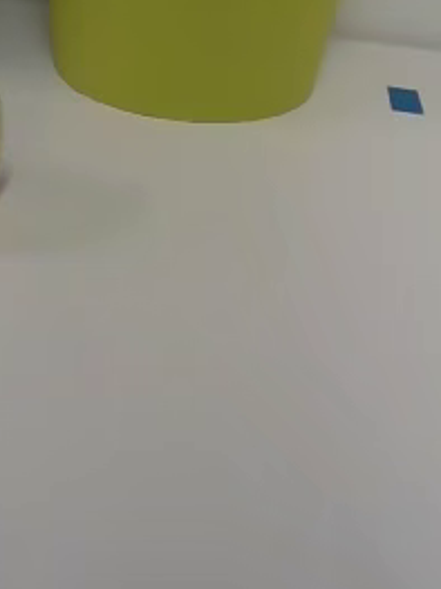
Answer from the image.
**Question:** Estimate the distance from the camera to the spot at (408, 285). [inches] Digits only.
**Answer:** 14.0

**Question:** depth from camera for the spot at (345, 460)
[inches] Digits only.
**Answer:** 10.8

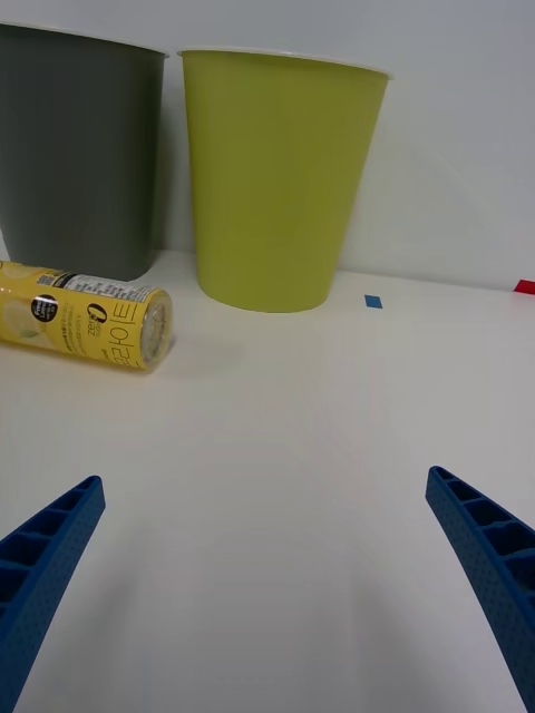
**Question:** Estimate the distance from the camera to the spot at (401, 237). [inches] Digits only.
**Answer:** 23.2

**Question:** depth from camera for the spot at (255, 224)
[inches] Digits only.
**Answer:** 16.4

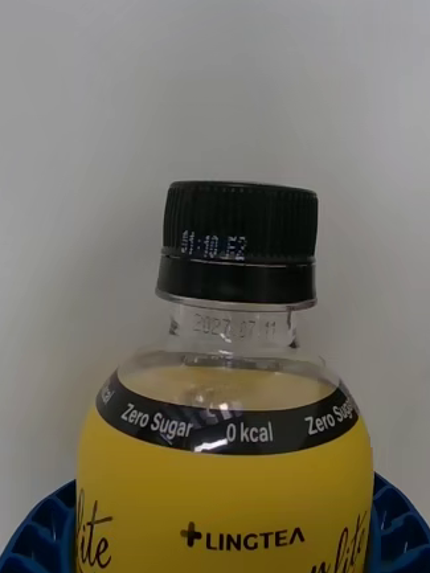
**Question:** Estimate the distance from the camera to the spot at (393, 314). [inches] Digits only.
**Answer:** 6.5

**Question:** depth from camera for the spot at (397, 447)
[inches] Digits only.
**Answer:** 6.7

